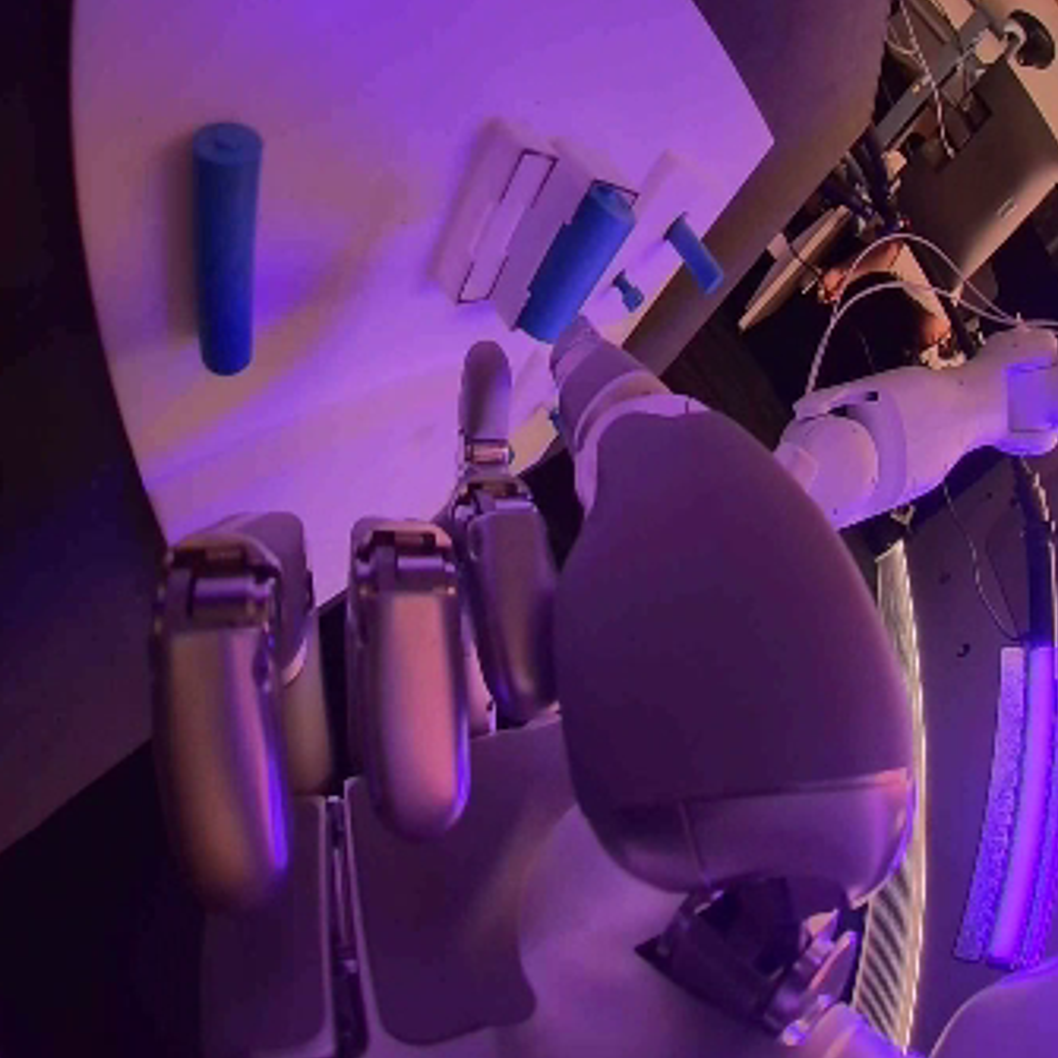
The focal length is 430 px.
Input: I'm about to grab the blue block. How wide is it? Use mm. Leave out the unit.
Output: 23
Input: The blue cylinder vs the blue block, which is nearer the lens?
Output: blue cylinder
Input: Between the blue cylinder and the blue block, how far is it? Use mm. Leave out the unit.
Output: 119
